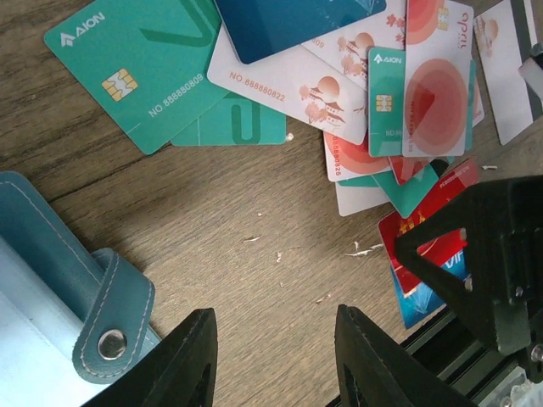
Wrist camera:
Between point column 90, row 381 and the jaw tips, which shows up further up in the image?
the jaw tips

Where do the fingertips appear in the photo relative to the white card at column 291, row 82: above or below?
below

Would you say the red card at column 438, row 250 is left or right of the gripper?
right

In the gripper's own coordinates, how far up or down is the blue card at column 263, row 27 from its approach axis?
up by 8.2 centimeters

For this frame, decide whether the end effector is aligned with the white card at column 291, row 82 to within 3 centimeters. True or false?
false

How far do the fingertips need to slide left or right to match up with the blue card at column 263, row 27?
left by 0.6 centimeters

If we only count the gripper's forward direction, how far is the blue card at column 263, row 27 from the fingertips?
9.0 centimeters

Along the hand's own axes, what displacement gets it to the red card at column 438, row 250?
right by 10.6 centimeters; down by 4.6 centimeters; forward by 11.3 centimeters

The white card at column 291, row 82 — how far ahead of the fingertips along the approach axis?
9.2 centimeters

